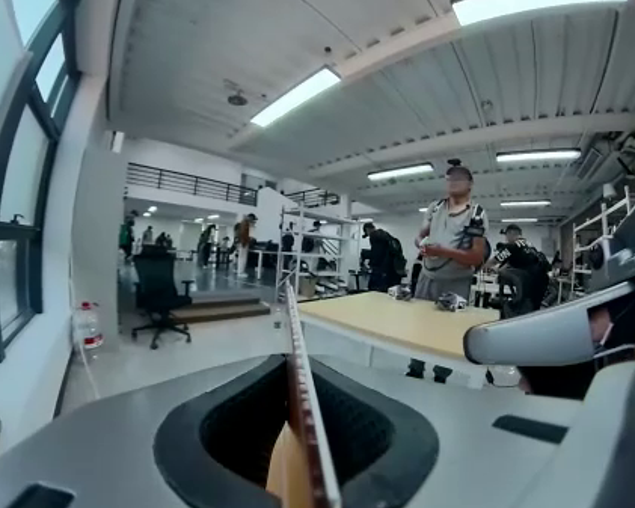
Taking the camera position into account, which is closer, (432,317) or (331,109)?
(432,317)

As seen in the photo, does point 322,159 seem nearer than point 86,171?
No

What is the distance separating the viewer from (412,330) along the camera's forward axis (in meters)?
0.951

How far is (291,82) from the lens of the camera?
204.5cm

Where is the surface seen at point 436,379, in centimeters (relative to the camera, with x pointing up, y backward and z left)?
(-100.1, -164.5, -97.4)

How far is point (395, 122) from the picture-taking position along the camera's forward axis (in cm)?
276.9

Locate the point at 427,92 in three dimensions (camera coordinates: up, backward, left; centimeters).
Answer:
(173.3, -208.7, -125.1)

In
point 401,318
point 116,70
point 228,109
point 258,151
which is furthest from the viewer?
point 258,151

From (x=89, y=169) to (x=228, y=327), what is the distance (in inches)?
90.44

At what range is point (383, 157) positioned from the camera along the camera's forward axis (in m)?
3.612

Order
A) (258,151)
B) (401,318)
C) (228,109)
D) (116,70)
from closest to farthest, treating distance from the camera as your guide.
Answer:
(401,318) → (116,70) → (228,109) → (258,151)

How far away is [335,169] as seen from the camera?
13.939ft

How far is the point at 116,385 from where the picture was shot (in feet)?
3.662

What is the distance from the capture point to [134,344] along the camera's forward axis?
172.7 cm

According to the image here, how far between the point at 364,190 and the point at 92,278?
5.051m

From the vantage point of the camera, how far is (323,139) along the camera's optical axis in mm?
3356

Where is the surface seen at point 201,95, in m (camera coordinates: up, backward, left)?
(1.900, -2.144, 1.337)

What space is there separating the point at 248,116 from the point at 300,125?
75.4 cm

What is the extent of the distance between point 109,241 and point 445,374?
298.6cm

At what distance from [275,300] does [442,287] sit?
3229 mm

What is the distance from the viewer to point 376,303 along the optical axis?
149.9cm

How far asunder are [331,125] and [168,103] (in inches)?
87.41

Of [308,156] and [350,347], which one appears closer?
[350,347]
